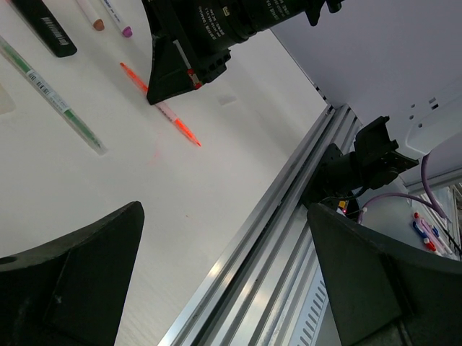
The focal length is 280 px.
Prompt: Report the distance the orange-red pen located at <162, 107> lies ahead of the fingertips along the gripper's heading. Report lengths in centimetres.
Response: 21 cm or so.

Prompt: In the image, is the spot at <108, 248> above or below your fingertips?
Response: The spot at <108, 248> appears below the fingertips in the image.

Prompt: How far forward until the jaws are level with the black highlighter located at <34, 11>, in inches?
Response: Close to 9 in.

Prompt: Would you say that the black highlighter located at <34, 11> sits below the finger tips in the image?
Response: No.

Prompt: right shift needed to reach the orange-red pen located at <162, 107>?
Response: No.

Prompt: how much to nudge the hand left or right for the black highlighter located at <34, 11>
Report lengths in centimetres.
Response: Best guess: 20 cm to the left.

